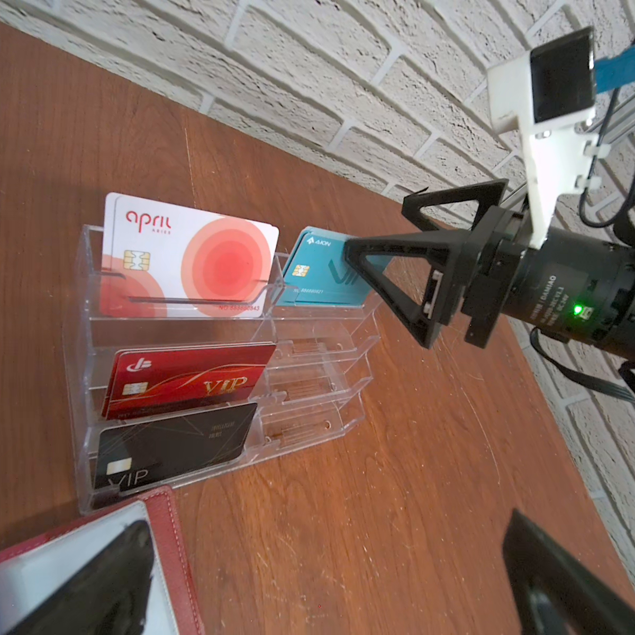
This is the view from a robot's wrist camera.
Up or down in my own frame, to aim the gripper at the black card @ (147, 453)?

Down.

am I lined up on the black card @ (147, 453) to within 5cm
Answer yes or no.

No.

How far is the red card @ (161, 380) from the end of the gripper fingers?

12.9cm.

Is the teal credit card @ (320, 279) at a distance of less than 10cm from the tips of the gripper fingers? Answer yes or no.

No.

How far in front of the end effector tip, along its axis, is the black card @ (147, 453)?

8.0cm.

